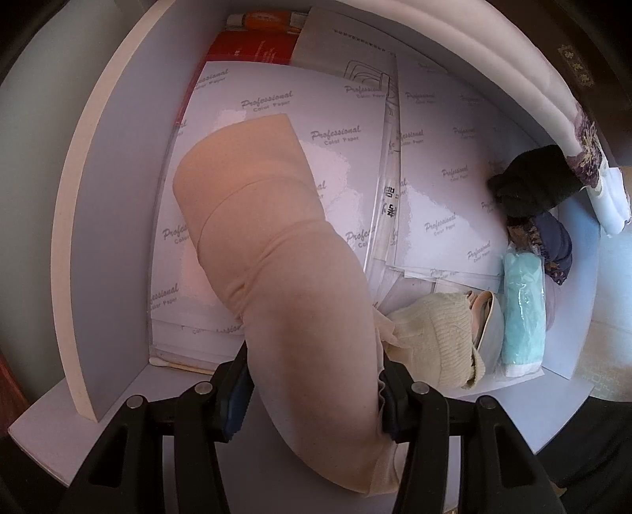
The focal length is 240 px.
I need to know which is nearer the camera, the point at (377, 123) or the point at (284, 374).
The point at (284, 374)
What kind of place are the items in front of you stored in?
They are in an open drawer with pale grey sides.
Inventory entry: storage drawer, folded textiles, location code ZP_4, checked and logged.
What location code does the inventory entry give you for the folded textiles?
The location code is ZP_4.
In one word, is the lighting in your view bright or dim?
Dim
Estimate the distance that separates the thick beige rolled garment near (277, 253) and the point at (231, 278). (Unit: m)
0.028 m
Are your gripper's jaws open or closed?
Open, around beige fabric
